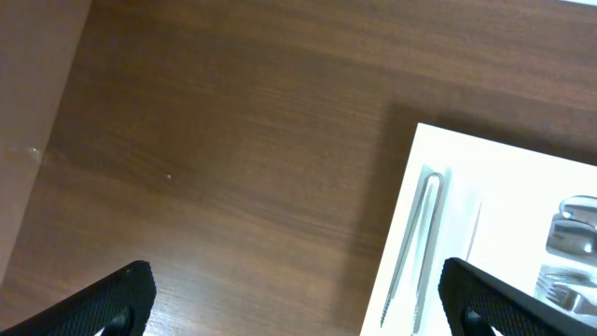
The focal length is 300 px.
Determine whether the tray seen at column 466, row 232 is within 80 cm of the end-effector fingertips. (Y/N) Y
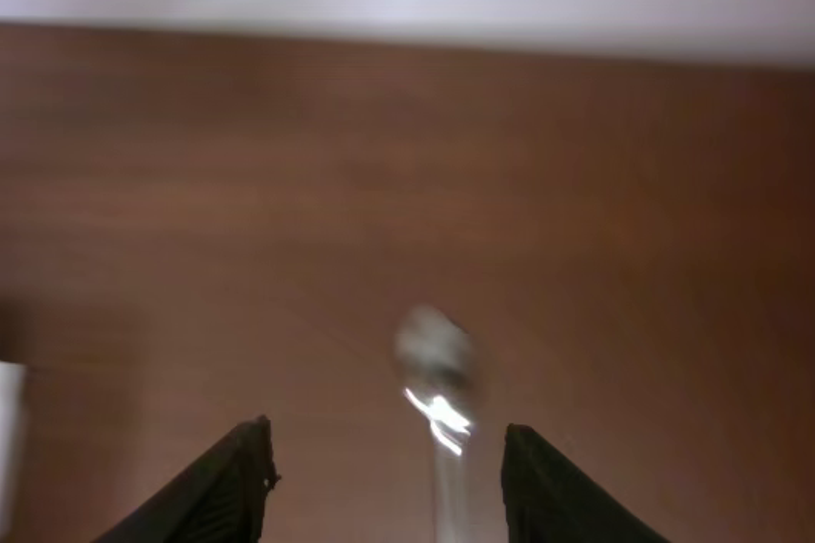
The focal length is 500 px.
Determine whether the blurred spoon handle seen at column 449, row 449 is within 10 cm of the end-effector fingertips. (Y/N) N
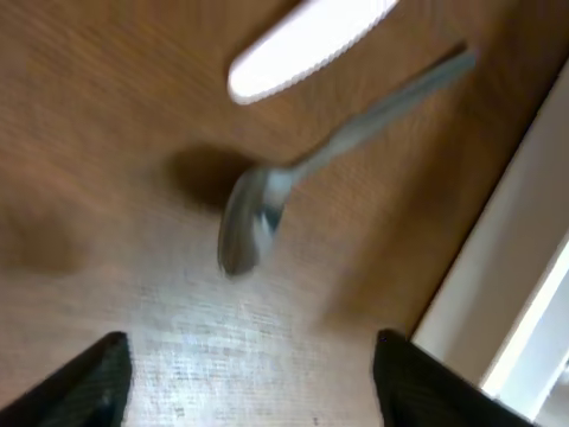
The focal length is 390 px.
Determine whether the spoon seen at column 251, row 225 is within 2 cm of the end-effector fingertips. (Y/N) N
